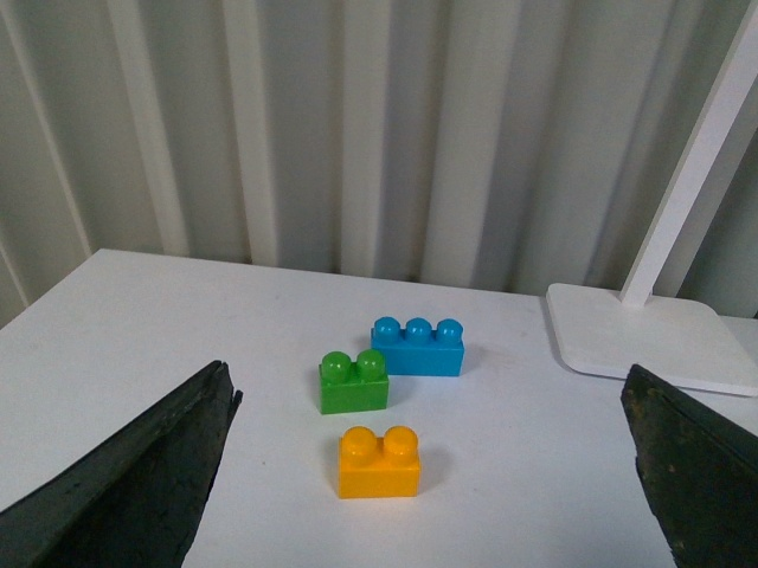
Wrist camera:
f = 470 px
Q: Please work out how wide the green brick near (x=353, y=387) is.
A: 2.4 inches
Q: To pick up the small orange-yellow plastic two-stud block, how wide is it across?
A: 2.5 inches
Q: When you look at this picture and think about how far things are from the camera, which would you say is nearer, the small orange-yellow plastic two-stud block or the green brick near (x=353, y=387)?
A: The small orange-yellow plastic two-stud block
Q: Compute the norm of the vector from the green brick near (x=353, y=387) to the small orange-yellow plastic two-stud block near (x=377, y=466).
A: 3.6 inches
Q: In the real world, how long is the blue three-stud brick near (x=417, y=349)?
A: 3.7 inches
